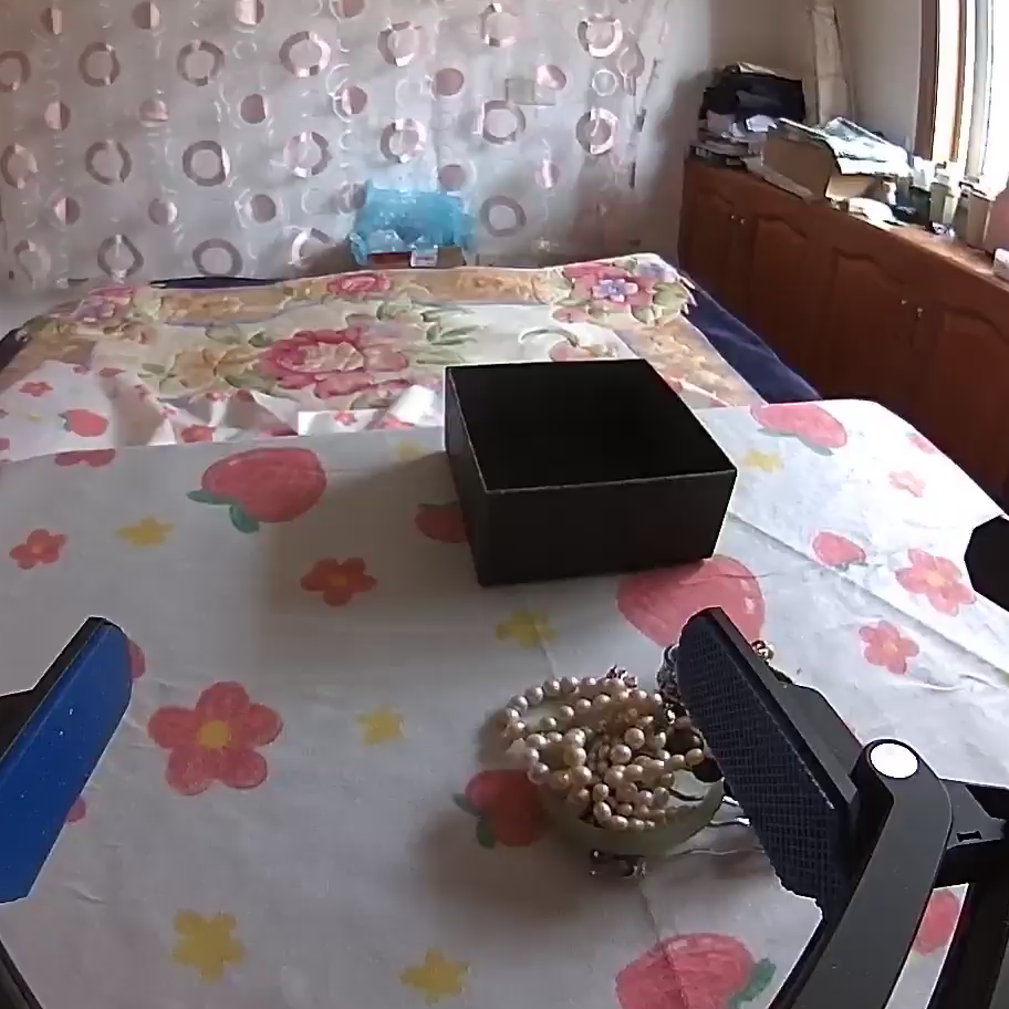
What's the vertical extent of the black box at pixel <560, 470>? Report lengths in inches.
It's 2.2 inches tall.

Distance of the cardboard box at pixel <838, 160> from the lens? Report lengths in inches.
Around 54.9 inches.

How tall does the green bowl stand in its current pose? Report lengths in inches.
It stands 0.9 inches high.

